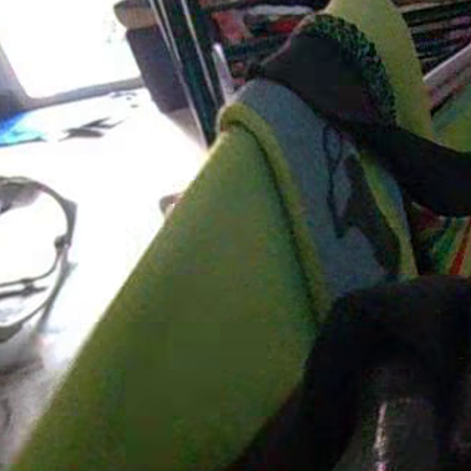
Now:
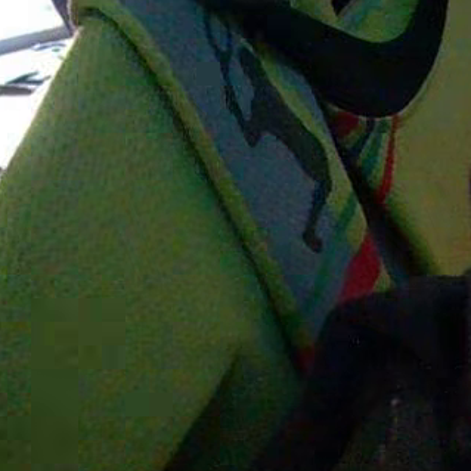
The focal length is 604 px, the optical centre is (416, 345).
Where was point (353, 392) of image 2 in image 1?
on the gripper
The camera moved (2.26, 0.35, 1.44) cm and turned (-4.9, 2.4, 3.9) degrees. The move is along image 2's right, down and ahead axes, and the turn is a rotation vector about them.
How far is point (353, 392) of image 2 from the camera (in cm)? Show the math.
In image 1: it moves with the camera, so can't triangulate
Depth by eye ≈ 8.6 cm
